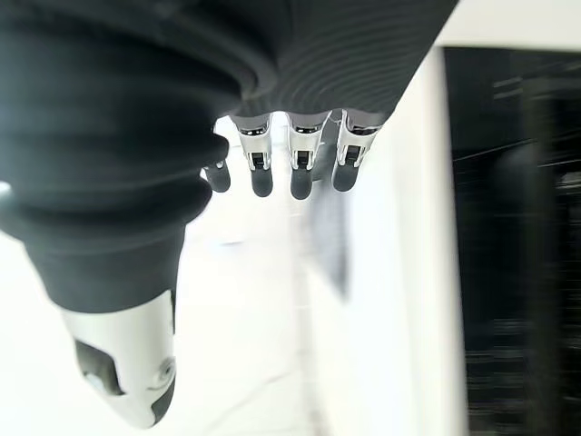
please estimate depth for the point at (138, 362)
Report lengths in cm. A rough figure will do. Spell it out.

Seven centimetres

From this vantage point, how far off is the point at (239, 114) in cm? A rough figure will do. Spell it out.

Ten centimetres

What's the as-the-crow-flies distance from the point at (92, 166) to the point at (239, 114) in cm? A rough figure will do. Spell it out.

Six centimetres

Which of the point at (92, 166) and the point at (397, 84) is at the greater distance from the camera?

The point at (397, 84)

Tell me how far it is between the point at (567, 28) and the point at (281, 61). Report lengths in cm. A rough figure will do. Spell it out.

Twenty-eight centimetres

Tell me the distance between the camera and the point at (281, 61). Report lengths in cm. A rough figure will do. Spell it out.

Seven centimetres

